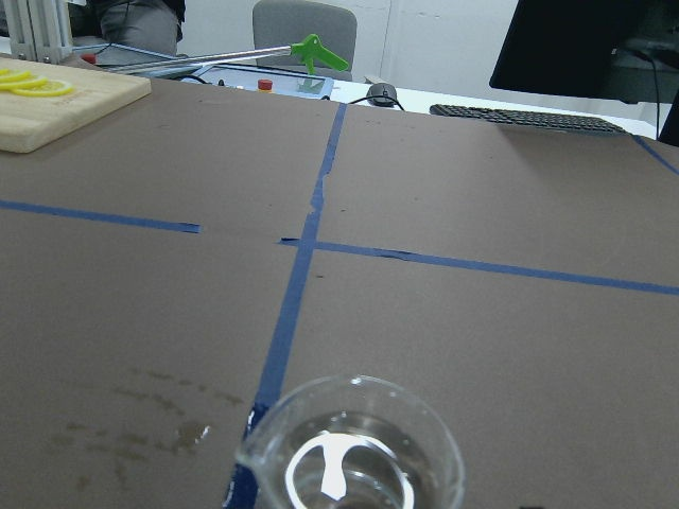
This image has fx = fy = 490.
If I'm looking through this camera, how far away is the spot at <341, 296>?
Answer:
Approximately 279mm.
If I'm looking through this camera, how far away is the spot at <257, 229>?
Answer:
Approximately 335mm.
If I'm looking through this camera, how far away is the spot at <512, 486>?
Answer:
Approximately 185mm.
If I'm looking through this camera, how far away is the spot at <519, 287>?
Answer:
Approximately 311mm.
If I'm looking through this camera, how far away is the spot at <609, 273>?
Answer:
Approximately 343mm.
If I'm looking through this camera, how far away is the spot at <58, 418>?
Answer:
Approximately 186mm.
